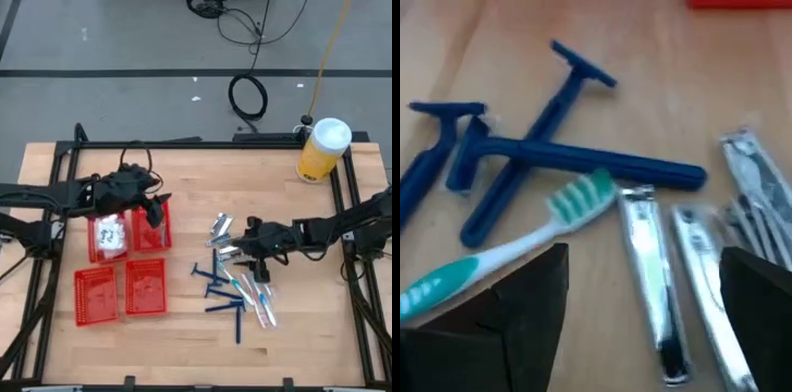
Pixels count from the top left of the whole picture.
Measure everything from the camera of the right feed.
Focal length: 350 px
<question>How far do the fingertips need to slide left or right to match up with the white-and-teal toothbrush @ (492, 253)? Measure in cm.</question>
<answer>Close to 5.6 cm to the left.</answer>
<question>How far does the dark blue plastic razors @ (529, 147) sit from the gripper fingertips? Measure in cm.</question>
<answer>Roughly 7.4 cm.</answer>
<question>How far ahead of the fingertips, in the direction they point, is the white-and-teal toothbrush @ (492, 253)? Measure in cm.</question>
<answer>About 2.8 cm along the axis.</answer>
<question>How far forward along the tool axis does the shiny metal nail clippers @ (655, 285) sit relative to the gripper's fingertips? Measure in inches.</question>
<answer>Roughly 0.7 in ahead of the tips.</answer>
